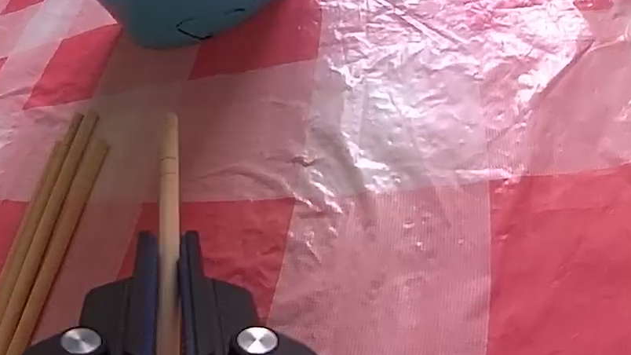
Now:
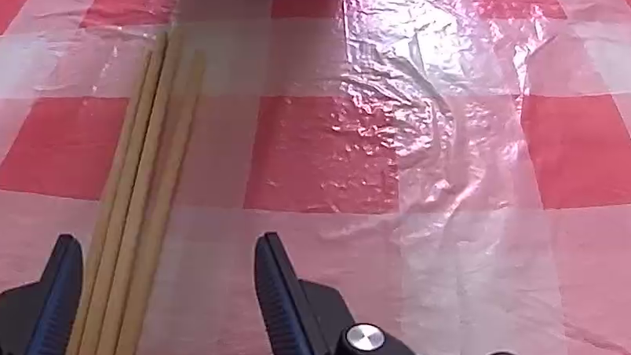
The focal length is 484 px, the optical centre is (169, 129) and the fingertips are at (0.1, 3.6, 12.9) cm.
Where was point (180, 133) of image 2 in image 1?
[57, 253]
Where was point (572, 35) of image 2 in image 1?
[619, 38]
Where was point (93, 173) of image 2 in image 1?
out of view
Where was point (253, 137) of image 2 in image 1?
[120, 263]
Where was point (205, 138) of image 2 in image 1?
[76, 263]
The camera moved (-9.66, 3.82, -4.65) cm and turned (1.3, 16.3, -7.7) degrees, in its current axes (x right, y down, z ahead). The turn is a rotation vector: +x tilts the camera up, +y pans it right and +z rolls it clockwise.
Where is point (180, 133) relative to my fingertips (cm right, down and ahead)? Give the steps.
In image 1: (57, 253)
Lens distortion: small
With the camera's turn undone = (57, 253) rotated by (-1.3, -16.3, 7.7) degrees = (-123, 253)
Disparity in x = -123 − 180 = -303 px
Pixels from centre = -123 − 169 = -292 px
Depth = (focal length × move right − pixels from centre × move ahead) / disparity = (484 × (-9.66) − (-292) × (-4.65)) / (-303) = (-4675.44 − 1357.8) / (-303) = -6033.24 / (-303) = 19.9 cm
Right of the camera = (x − centre x) × depth / focal length = (180 − 169) × 19.9 / 484 = 0.5 cm
Down from the camera = (y − centre y) × depth / focal length = (133 − 129) × 19.9 / 484 = 0.2 cm
From the fingertips = (right, down, depth) − fingertips = (0.5, 0.2, 19.9) − (0.1, 3.6, 12.9) = (0.4, -3.4, 7.0) cm
Between the fingers? no
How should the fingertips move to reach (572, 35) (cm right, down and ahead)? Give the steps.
In image 1: (619, 38)
Lens distortion: too large to triangulate
Estimated depth ≈ 17.4 cm
Right of the camera ≈ 20.0 cm
Down from the camera ≈ -4.7 cm
From the fingertips = (right, down, depth) − fingertips = (20.0, -4.7, 17.4) − (0.1, 3.6, 12.9) = (19.9, -8.3, 4.5) cm
Between the fingers? no
